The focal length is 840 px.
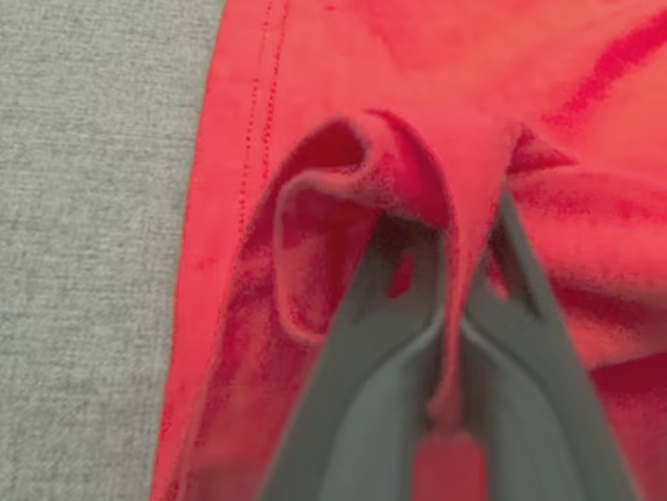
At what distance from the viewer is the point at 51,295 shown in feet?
0.548

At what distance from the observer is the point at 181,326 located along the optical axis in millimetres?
161

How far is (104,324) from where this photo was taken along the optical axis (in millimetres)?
165

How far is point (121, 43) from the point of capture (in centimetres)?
21.4

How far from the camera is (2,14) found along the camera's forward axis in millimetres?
216

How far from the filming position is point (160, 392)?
0.518 feet

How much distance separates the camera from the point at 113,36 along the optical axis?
21.5cm
